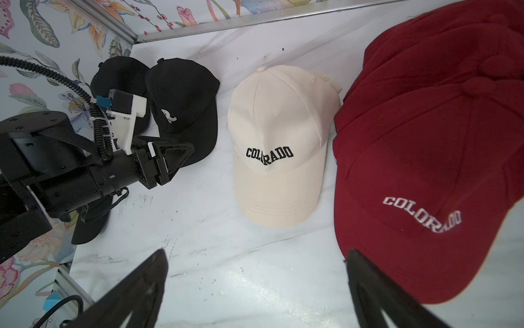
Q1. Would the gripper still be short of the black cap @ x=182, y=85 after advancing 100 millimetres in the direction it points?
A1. yes

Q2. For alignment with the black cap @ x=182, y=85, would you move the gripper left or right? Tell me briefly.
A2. Left, I think.

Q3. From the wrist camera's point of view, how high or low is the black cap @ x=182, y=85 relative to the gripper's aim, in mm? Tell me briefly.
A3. Moving 41 millimetres up aligns it.

